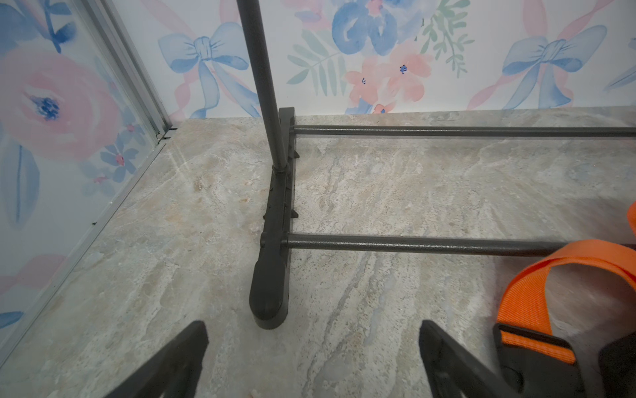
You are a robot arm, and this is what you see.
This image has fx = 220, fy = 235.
### Measure the orange strap @ (537, 276) to the surface at (150, 282), straight line.
Close to 333 millimetres.

### Which one is deeper in the image, the surface at (150, 282) or the orange strap @ (537, 276)?
the surface at (150, 282)

### How far is the surface at (444, 210) from me, looking through this camera?
I'd estimate 248 millimetres.

### Is distance camera to the surface at (389, 255) smaller than 100 millimetres?
Nope.

### is the surface at (490, 197) behind the surface at (171, 73) depth-wise
Nope.

### How much distance separates the camera from the surface at (242, 193)?
Depth: 275 millimetres.

### Can you tell if the surface at (68, 299) is more than 100 millimetres away from the camera?
Yep.

### The surface at (490, 197) and the surface at (444, 210): distance?
My estimate is 63 millimetres.

